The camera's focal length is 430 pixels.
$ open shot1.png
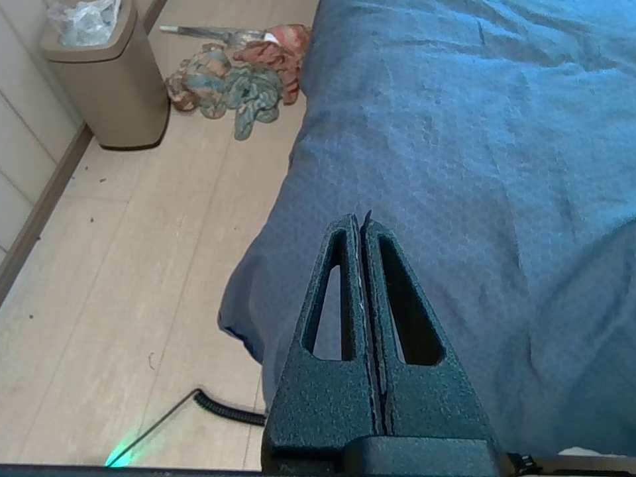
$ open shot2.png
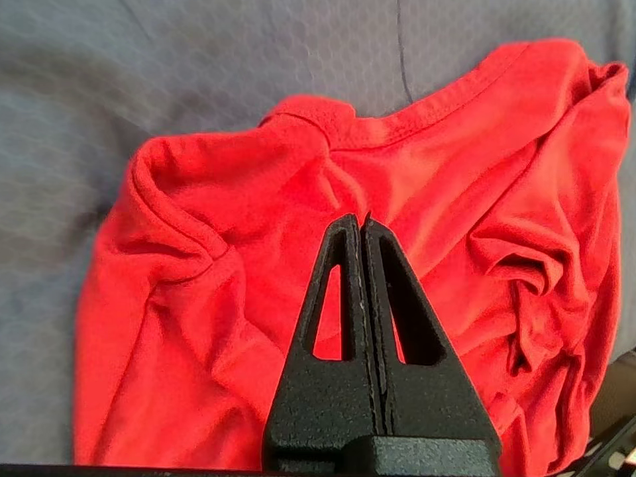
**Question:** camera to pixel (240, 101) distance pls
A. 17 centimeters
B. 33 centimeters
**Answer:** A.

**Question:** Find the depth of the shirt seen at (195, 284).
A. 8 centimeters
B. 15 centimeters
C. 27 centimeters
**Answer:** B.

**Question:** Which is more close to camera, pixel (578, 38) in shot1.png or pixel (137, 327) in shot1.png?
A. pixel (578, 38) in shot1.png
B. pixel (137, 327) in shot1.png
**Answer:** A.

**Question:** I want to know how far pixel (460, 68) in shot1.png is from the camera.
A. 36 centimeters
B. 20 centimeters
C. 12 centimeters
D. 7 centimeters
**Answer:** A.

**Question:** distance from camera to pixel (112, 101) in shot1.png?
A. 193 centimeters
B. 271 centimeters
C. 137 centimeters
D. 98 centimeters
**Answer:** D.

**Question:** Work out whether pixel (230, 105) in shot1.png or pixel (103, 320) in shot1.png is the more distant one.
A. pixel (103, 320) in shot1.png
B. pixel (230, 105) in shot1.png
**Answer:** B.

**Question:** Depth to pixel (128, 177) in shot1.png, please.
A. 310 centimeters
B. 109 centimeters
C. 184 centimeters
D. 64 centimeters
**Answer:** B.

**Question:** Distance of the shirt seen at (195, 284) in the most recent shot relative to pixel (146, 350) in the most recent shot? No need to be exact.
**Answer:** 3 centimeters

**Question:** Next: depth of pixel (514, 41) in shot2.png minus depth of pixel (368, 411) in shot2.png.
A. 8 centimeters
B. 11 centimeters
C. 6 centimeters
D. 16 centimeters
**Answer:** D.

